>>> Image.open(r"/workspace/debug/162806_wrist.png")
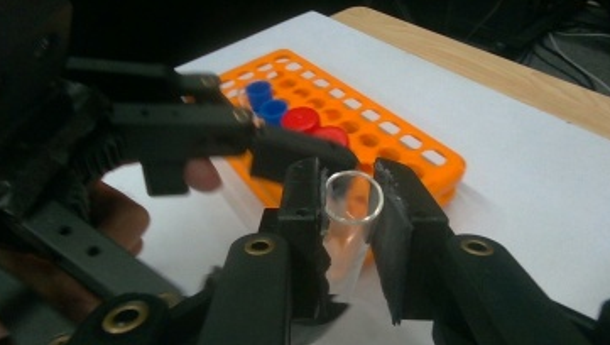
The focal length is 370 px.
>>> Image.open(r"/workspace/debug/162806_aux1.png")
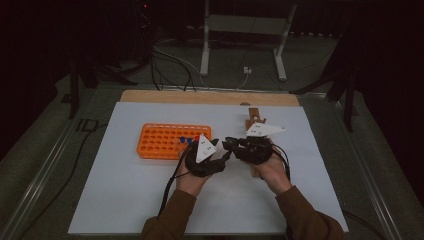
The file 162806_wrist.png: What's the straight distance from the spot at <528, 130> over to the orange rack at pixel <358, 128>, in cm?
16.7
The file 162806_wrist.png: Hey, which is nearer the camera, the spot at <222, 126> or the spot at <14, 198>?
spot at <14, 198>
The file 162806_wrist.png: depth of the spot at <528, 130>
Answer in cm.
33.5
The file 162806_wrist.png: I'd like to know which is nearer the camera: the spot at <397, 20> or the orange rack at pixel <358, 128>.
orange rack at pixel <358, 128>
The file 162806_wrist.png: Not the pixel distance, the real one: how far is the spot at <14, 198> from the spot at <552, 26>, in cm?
202.1
